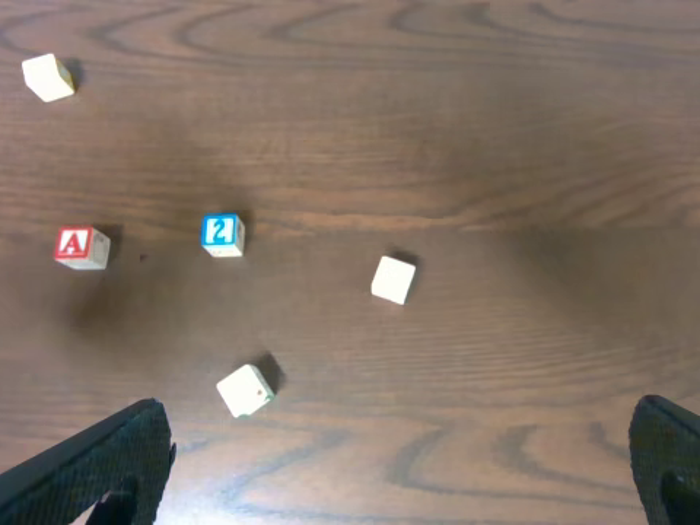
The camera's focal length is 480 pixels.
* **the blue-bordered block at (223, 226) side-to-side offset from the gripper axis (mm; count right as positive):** -152
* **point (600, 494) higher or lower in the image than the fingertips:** lower
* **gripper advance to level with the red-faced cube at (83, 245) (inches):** 12.0
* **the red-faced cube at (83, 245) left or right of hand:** left
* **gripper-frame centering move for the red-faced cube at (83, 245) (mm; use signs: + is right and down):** -272, 88
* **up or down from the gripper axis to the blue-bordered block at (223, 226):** down
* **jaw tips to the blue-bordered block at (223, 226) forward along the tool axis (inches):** 12.6
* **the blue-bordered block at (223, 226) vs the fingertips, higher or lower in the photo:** higher
